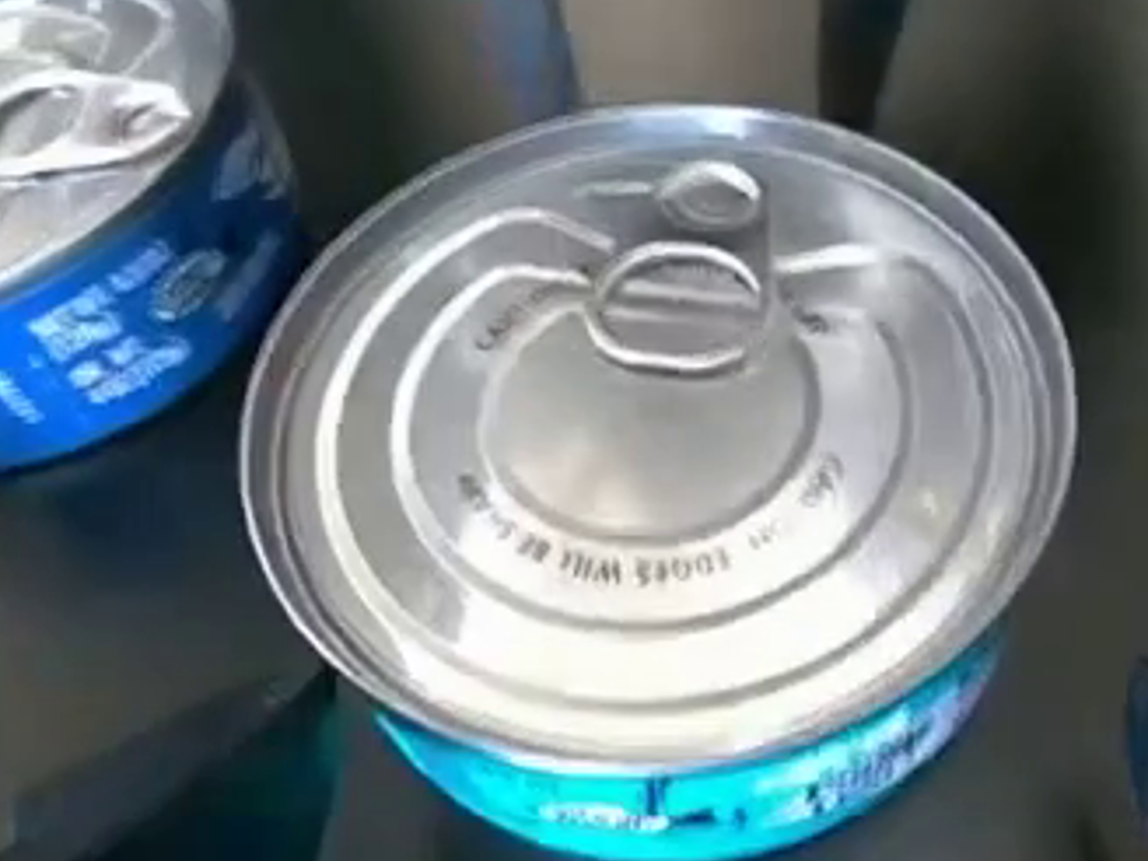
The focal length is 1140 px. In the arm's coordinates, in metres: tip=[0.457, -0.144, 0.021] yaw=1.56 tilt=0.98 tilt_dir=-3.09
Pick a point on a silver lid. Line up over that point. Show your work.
Silver lid: pixel (659, 421)
Spot straight below the gripper: (738, 702)
Offset right in the picture: about -0.005 m
Offset up in the picture: about 0.017 m
Picture right, in the arm's axes = (cos(yaw), sin(yaw)) = (cos(1.56), sin(1.56)) = (0.011, 1.000)
Picture up, in the arm's axes = (-sin(yaw), cos(yaw)) = (-1.000, 0.011)
Move = offset right * picture right + offset up * picture up = -0.005 * (0.011, 1.000) + 0.017 * (-1.000, 0.011) = (-0.017, -0.005) m
Goal = tip + move = (0.457, -0.144) + (-0.017, -0.005) = (0.440, -0.149) m
Distance to move = sqrt((-0.017)^2 + (-0.005)^2) = 0.018 m
Lined up before the move (within 0.02 m)? 0.018 < 0.02, so yes
